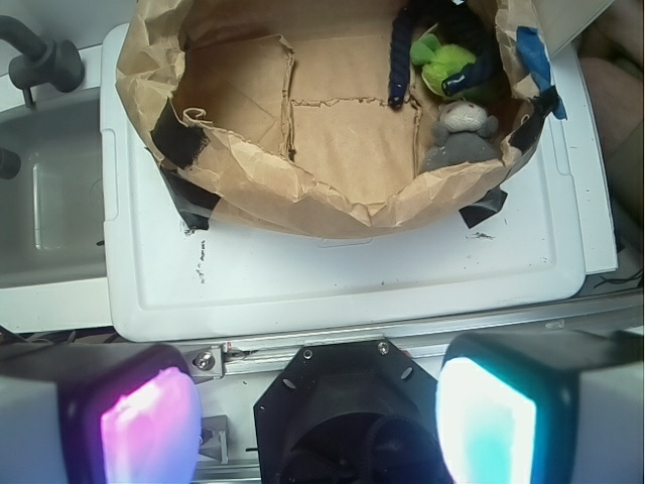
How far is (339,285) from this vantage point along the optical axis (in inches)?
10.63

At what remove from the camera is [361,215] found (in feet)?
0.50

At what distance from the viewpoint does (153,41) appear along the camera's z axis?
7.26 inches

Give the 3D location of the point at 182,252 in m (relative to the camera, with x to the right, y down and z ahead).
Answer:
(-0.103, 0.005, 0.276)

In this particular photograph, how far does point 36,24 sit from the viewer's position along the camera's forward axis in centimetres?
26.7

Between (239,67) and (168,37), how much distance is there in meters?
0.10

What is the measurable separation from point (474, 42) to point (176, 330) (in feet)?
1.07

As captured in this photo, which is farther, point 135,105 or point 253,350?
point 253,350

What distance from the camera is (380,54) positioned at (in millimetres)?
280

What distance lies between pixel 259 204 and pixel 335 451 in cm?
14.5

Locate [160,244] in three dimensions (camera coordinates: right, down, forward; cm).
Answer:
(-12.2, -0.2, 27.7)

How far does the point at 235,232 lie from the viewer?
0.905 feet

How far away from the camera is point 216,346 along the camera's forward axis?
0.27 meters

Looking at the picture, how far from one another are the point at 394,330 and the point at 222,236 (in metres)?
0.16

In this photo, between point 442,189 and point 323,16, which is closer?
point 442,189

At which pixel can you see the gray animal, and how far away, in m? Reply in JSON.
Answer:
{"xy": [463, 136], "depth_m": 0.240}

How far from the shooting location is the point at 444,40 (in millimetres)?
255

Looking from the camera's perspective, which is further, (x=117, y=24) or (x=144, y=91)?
(x=117, y=24)
